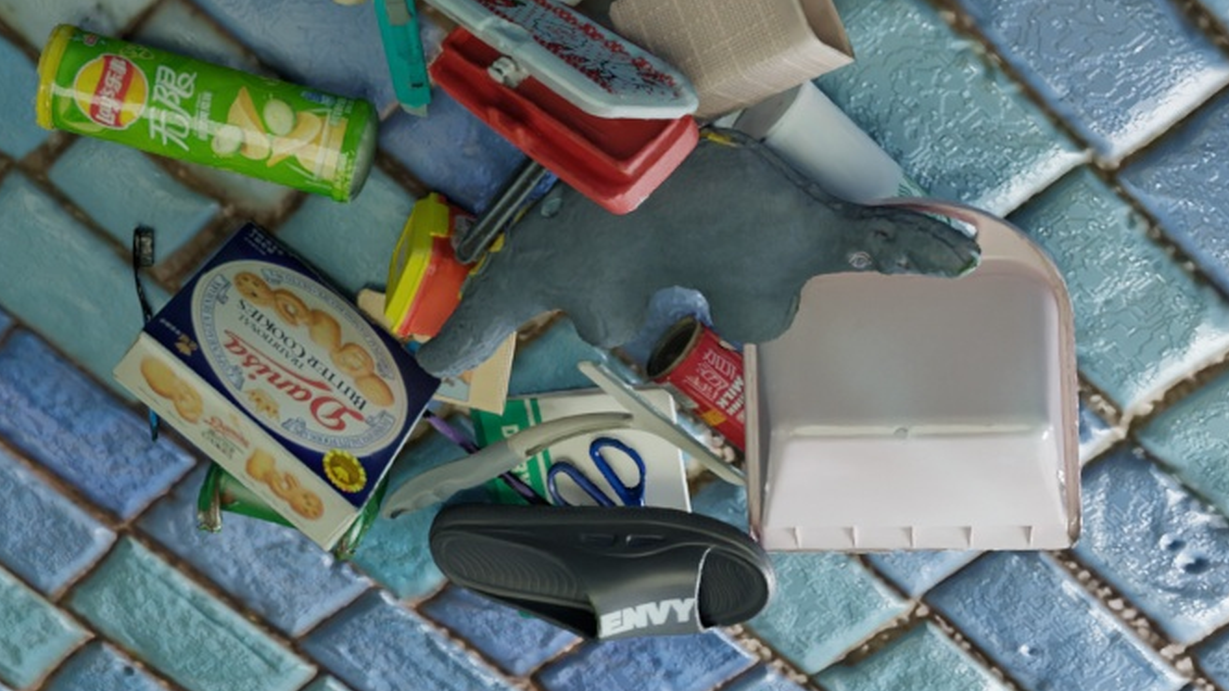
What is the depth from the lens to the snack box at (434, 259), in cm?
114.9
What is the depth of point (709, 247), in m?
1.00
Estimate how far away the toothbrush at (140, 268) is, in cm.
125.6
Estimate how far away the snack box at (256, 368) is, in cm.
113.5
